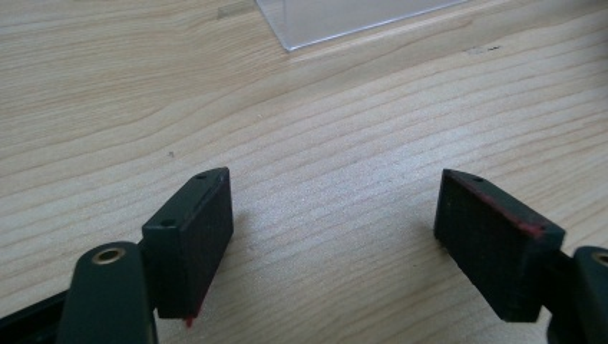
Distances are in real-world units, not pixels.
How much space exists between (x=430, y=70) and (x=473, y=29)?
4.1cm

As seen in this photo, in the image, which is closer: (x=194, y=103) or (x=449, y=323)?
(x=449, y=323)

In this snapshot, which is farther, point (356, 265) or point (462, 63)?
point (462, 63)

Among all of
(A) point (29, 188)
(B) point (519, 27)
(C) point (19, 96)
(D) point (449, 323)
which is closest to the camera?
(D) point (449, 323)

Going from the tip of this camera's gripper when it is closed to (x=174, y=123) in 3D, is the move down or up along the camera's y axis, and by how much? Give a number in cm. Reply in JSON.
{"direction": "up", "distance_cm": 2.6}

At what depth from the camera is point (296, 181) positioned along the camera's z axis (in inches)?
4.49

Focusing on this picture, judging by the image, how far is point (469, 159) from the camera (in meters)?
0.118

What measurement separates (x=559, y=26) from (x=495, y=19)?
3.2 centimetres

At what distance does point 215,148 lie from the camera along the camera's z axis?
0.121 meters

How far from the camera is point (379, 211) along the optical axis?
0.108 metres

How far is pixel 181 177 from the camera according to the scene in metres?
0.115

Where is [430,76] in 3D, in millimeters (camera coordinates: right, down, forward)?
(57, -44, 140)

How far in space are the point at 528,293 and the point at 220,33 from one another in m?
0.158

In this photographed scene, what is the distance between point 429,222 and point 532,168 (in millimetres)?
49

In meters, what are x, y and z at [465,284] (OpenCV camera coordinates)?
(0.050, 0.035, 0.096)

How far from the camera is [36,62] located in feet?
0.471

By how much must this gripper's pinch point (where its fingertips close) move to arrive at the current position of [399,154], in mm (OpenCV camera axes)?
(27, -13, 8)

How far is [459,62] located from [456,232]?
0.324ft

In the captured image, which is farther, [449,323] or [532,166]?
[532,166]

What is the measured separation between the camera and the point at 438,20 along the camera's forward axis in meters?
0.159

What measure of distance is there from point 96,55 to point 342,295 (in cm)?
15.4

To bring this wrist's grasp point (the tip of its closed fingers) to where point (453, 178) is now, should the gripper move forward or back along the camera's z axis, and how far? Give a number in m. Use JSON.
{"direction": "back", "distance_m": 0.031}

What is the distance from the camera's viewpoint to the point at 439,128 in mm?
126

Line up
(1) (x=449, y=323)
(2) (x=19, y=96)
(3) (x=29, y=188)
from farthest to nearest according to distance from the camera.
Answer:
1. (2) (x=19, y=96)
2. (3) (x=29, y=188)
3. (1) (x=449, y=323)

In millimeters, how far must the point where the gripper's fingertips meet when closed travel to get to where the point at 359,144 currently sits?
23

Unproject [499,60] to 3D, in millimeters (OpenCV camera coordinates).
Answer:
(92, -53, 145)

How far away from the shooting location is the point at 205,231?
71mm
